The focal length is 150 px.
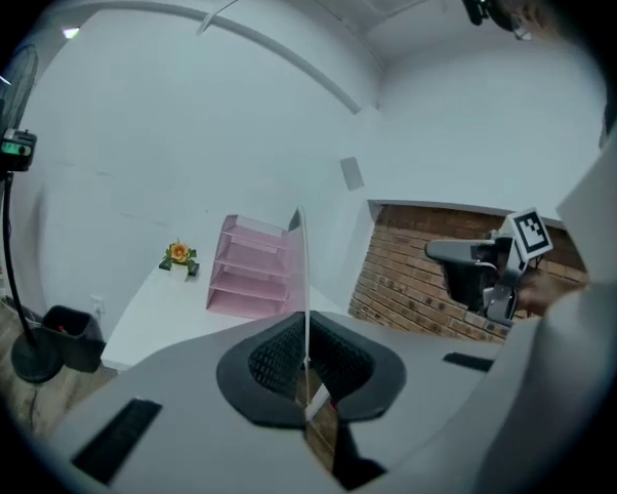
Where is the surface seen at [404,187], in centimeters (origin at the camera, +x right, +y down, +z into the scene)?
(56.1, -34.6, 78.2)

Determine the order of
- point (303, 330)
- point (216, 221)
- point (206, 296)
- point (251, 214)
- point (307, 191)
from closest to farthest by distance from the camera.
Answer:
point (303, 330)
point (206, 296)
point (216, 221)
point (251, 214)
point (307, 191)

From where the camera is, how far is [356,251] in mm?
1032

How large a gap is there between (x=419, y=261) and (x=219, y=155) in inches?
47.23

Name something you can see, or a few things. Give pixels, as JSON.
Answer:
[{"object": "notebook", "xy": [305, 274]}, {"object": "organizer", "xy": [248, 274]}]

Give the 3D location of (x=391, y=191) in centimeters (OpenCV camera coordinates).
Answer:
(50.7, -34.0, 84.9)

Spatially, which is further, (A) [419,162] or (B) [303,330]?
(A) [419,162]

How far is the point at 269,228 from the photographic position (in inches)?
27.28

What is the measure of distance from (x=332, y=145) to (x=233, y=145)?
0.636m

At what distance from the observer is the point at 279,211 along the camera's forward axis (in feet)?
2.726

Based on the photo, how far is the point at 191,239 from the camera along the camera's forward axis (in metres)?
0.620

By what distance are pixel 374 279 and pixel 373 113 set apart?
123.7 cm

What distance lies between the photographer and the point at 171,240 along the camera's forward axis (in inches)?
22.43

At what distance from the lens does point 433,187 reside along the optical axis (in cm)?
65.1

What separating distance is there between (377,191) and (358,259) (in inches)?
19.13

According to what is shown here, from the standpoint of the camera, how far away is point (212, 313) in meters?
0.389

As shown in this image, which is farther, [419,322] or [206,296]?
[419,322]

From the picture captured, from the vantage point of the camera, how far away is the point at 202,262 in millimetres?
658
